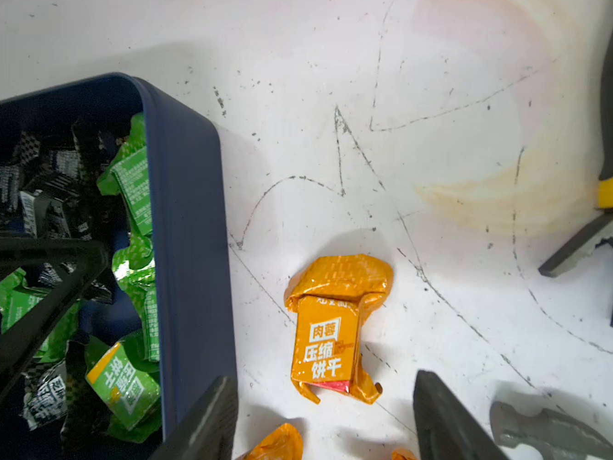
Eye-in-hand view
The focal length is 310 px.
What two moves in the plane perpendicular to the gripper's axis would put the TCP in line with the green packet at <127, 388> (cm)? 11.7 to the left, then 7.9 down
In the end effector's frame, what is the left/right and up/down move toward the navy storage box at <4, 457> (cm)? 19.0 to the left, then 11.4 down
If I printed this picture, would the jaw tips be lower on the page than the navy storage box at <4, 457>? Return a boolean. False
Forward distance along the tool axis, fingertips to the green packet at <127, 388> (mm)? 58
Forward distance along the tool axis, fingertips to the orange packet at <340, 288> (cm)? 7.0
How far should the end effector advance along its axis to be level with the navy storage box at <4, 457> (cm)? 4.0
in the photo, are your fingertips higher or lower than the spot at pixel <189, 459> Higher
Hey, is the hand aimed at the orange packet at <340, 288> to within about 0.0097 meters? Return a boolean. False
